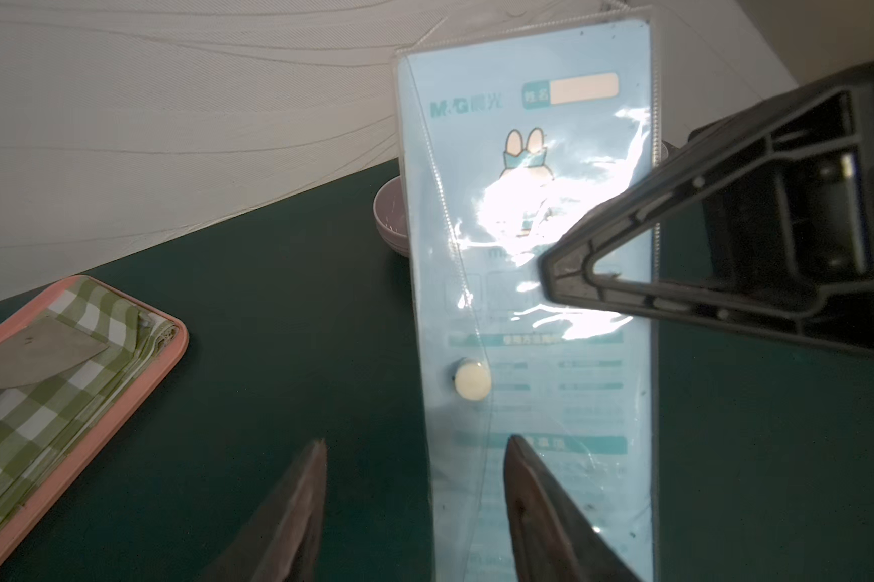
so is the green checked cloth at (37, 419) left of the tool tip or what
True or false?
True.
After going 80 mm forward, am I still short of the green checked cloth? True or false?
True.
